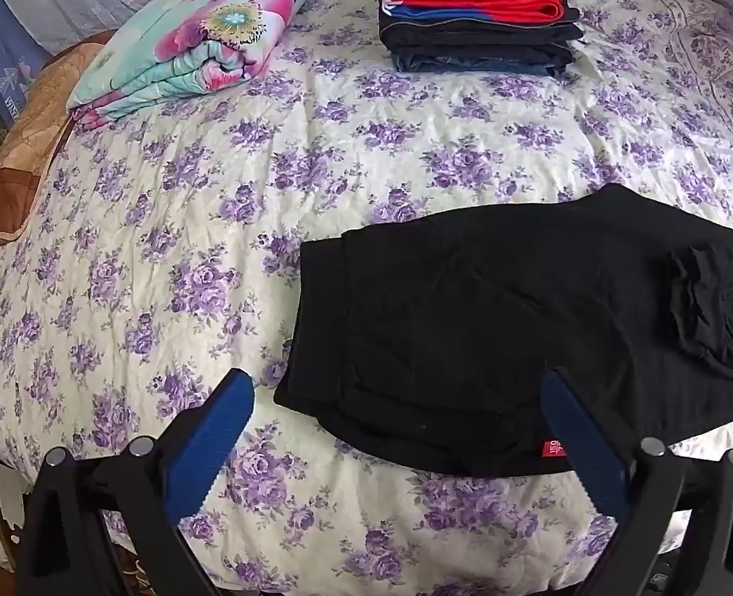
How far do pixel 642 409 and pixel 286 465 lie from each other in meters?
0.274

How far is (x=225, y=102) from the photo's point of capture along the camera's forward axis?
0.387 metres

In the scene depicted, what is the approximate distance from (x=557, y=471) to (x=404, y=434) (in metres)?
0.111

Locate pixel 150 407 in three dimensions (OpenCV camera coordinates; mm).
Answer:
(-185, 96, 251)

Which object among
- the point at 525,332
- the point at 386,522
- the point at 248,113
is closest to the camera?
the point at 386,522

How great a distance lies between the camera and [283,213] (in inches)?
12.66

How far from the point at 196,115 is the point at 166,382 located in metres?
0.346

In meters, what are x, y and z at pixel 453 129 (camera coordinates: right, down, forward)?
(0.091, -0.178, 0.335)

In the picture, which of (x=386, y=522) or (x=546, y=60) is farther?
(x=546, y=60)

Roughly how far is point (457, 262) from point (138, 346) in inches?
11.56

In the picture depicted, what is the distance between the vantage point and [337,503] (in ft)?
0.728

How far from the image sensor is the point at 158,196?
0.350 m

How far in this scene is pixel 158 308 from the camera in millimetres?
291

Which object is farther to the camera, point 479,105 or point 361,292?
point 479,105

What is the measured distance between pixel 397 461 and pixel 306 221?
0.218 metres

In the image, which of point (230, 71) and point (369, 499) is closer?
point (369, 499)

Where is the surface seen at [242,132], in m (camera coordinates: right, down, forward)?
(-0.147, -0.187, 0.359)

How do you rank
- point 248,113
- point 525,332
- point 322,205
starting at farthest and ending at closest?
1. point 248,113
2. point 322,205
3. point 525,332

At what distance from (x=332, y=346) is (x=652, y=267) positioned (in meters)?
0.287

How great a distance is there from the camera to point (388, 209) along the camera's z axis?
1.012ft

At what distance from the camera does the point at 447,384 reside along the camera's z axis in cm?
23.0

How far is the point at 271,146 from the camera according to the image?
0.352 metres

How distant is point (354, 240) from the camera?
28.1cm
